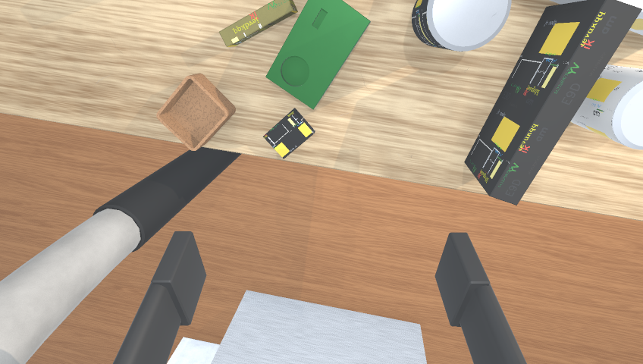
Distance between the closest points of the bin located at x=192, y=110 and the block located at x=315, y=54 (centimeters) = 7
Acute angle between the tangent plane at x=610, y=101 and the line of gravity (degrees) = 0
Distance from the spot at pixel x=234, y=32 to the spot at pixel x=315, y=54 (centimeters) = 10
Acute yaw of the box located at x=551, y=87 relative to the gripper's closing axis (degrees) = 73
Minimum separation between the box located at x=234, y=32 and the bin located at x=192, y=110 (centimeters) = 6
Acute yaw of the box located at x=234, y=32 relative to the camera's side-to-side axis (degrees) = 25
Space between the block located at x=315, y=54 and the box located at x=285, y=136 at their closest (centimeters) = 2
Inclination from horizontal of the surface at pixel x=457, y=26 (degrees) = 0
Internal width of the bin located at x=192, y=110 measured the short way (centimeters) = 6
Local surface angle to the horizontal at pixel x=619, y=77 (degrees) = 90
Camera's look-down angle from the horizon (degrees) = 65
